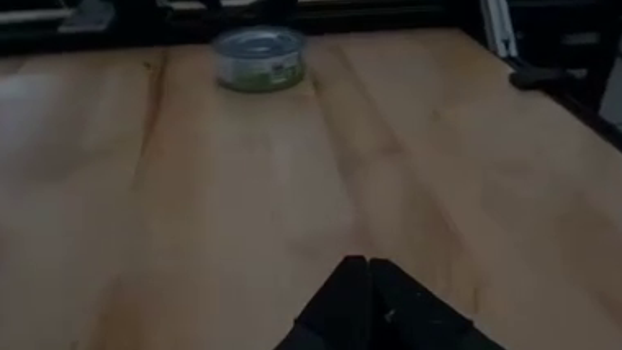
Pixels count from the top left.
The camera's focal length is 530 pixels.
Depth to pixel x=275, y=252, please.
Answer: Somewhere near 28.7 cm.
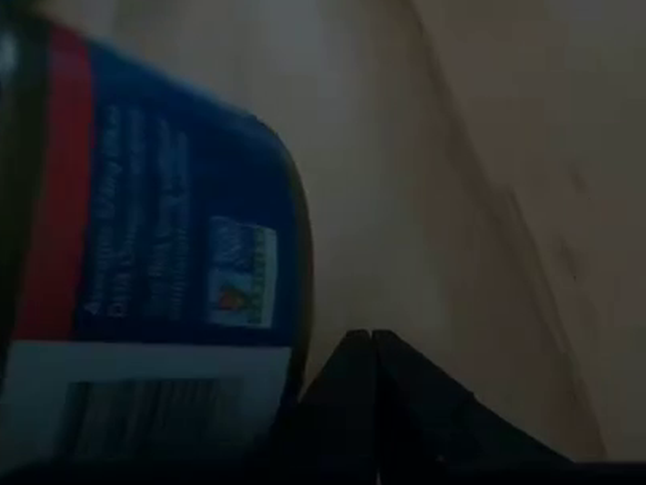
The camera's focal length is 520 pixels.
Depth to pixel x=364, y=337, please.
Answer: Somewhere near 9.8 cm.
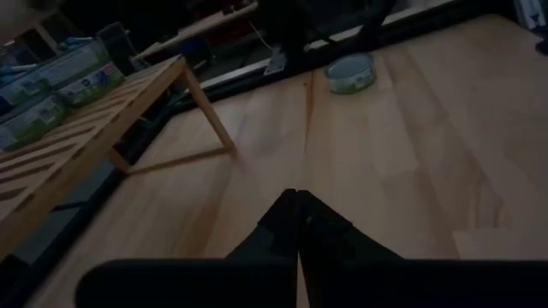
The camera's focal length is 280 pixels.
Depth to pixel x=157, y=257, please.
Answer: Somewhere near 34.6 cm.
